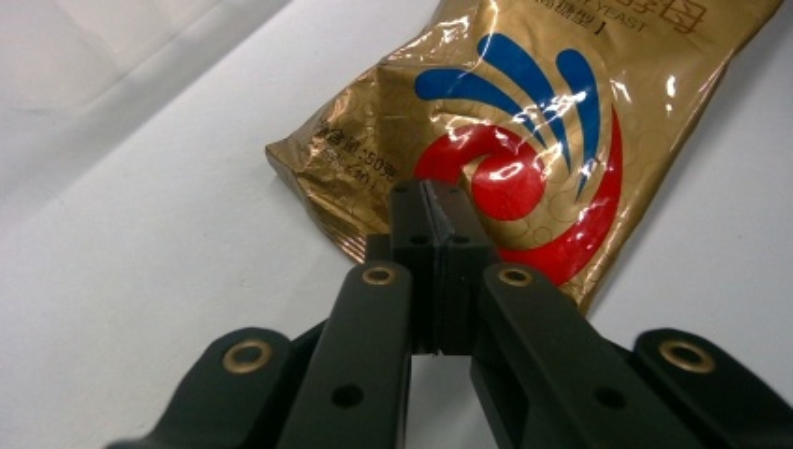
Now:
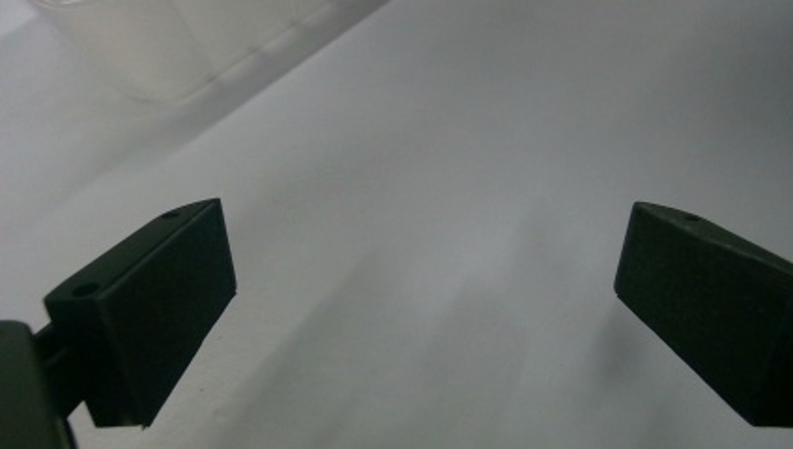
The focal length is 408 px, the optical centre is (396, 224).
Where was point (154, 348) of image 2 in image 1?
on the gripper
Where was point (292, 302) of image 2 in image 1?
hidden
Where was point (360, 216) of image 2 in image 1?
[309, 246]
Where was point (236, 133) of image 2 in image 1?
[153, 148]
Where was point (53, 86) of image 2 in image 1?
out of view
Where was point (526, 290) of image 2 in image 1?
hidden
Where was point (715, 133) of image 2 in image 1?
[731, 111]
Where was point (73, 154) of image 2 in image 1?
out of view
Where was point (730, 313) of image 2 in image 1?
on the gripper
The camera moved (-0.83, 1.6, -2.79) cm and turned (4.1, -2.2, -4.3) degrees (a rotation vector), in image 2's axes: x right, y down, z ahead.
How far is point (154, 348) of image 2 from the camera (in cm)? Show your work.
Match in image 1: it moves with the camera, so can't triangulate
Estimated depth ≈ 6.8 cm
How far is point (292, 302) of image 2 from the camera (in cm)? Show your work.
Match in image 1: hidden, so can't triangulate
Estimated depth ≈ 13.0 cm
